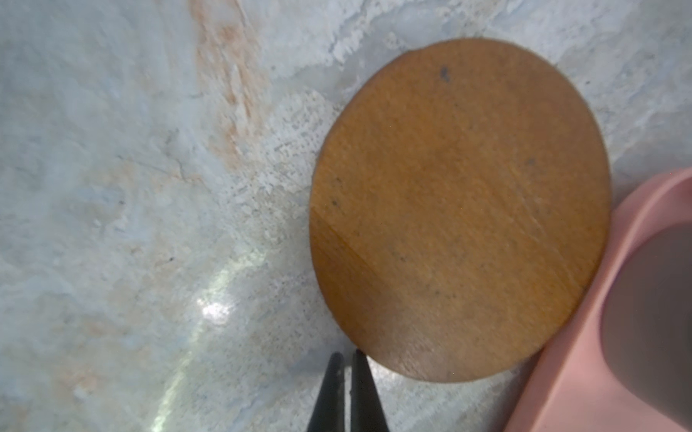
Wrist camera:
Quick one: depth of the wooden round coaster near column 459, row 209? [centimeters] 8.7 cm
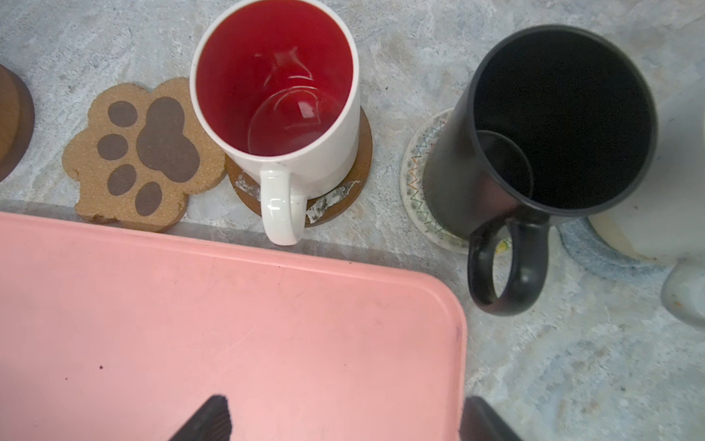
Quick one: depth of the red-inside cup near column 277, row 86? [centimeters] 22.6 cm
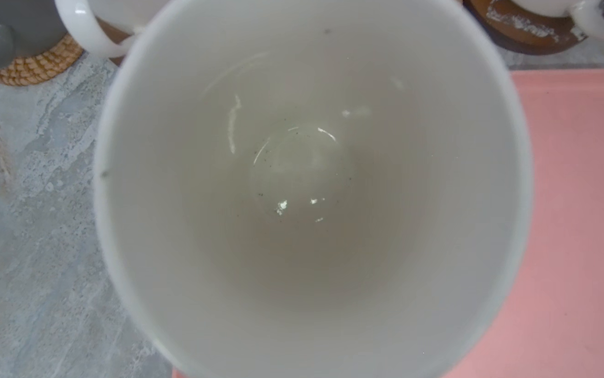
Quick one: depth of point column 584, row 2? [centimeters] 18.3 cm
